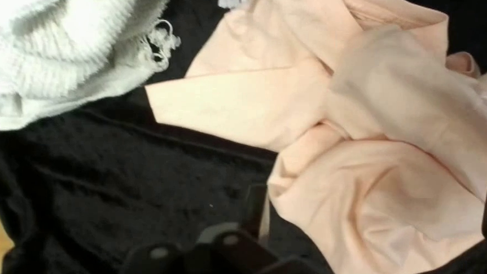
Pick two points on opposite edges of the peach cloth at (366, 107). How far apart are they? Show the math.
True size ≈ 19.6 cm
Opposite edges: (277, 210), (446, 17)
Size in pixels = sqrt((446 - 277)^2 + (210 - 17)^2) = 257 px
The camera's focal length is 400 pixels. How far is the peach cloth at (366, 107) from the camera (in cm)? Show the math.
Depth = focal length * true size / size in pixels = 400 * 19.6 / 257 = 30.5 cm
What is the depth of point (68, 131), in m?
0.378
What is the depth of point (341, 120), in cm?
29.8
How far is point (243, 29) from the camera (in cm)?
32.6
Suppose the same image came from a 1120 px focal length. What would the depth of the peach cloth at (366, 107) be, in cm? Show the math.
Depth = focal length * true size / size in pixels = 1120 * 19.6 / 257 = 85.4 cm
